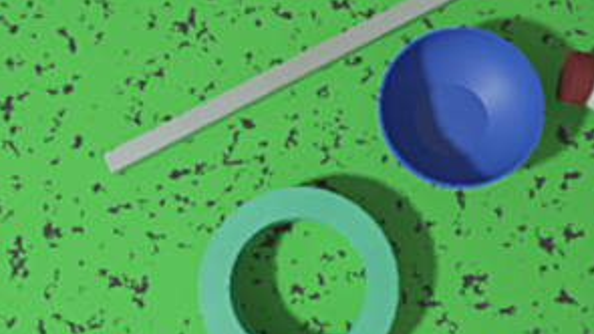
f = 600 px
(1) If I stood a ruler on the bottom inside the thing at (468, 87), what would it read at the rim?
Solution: 31 millimetres
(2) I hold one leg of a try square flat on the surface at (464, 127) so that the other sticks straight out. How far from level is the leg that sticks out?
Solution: 90°
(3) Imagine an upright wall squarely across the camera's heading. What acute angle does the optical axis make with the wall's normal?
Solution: 79°
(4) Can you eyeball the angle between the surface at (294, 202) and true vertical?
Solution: 90°
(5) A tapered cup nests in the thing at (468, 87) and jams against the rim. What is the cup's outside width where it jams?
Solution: 88 millimetres
